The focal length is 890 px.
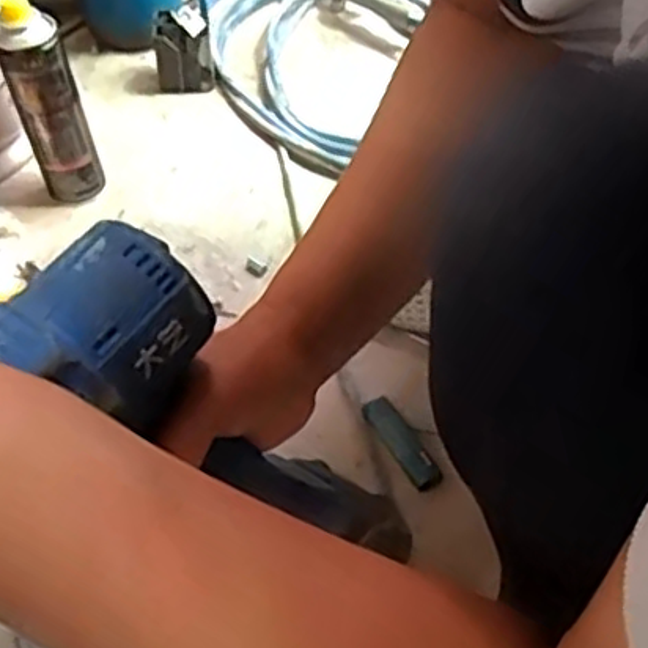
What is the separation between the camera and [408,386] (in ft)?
2.176

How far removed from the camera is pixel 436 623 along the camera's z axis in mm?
207

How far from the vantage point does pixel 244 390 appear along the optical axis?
1.178 ft

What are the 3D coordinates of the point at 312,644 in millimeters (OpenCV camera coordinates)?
(-3, 77, 205)

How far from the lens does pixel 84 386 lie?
29.6 cm

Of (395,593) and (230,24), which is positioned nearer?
(395,593)

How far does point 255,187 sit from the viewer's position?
0.849 meters

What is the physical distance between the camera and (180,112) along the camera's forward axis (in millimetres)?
921

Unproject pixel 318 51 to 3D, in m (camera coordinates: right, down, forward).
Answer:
(-0.003, -0.295, 1.026)

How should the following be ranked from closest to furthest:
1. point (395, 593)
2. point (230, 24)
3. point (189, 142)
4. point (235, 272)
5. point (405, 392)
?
point (395, 593) → point (405, 392) → point (235, 272) → point (189, 142) → point (230, 24)

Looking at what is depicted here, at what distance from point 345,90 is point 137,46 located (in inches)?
8.81

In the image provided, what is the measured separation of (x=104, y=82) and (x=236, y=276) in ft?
1.043

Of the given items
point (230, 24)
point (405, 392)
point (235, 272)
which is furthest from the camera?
point (230, 24)

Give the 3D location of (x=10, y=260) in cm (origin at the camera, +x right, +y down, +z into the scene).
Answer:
(-26.4, -5.0, 79.3)

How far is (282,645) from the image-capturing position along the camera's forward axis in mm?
204

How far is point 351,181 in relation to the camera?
434 millimetres

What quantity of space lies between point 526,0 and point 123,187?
22.86 inches

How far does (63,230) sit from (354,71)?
377 mm

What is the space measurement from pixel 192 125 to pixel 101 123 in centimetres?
8.5

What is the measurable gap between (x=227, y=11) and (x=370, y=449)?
0.615m

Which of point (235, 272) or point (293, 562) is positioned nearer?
point (293, 562)

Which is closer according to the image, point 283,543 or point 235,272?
point 283,543

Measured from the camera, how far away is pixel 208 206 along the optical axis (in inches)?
32.63
